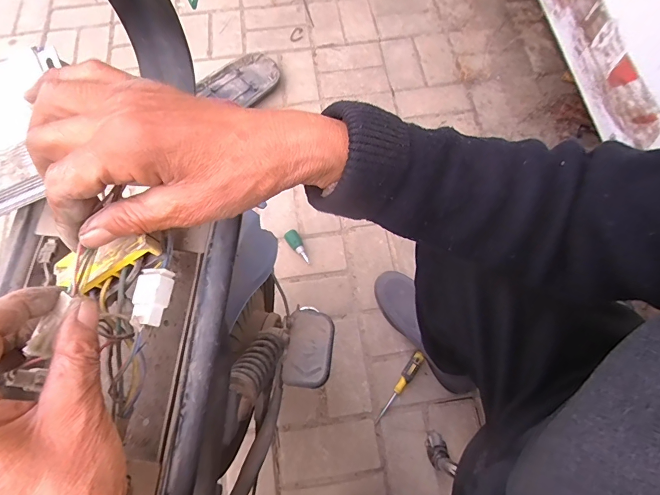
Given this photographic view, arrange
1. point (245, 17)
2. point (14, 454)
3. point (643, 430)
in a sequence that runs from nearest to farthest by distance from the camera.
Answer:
point (14, 454) < point (643, 430) < point (245, 17)

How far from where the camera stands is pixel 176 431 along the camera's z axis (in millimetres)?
235

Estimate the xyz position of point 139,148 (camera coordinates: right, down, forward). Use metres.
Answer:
(-0.088, -0.046, 0.172)

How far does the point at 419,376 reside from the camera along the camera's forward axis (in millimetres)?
764

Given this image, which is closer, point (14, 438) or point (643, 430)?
point (14, 438)

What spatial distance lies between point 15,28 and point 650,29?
5.307ft

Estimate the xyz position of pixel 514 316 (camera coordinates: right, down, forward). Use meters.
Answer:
(0.177, 0.066, 0.357)

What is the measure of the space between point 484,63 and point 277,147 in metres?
1.068

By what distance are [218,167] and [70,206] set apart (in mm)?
77

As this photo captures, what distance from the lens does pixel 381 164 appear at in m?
0.213

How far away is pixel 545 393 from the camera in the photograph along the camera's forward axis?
1.266 ft

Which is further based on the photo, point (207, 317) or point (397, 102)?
point (397, 102)

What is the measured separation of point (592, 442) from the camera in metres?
0.207

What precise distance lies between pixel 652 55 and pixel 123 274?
810mm

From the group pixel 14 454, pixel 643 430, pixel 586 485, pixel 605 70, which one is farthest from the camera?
pixel 605 70

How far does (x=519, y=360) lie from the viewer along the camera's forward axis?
0.383 m

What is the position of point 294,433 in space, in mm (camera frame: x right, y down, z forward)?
(-71, 366, 732)

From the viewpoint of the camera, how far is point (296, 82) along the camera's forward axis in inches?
41.09

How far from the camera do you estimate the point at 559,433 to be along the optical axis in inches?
9.33

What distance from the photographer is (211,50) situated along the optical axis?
1.089 meters

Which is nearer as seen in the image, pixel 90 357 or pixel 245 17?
pixel 90 357

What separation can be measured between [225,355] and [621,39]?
768 mm

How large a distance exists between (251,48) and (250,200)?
1.059m
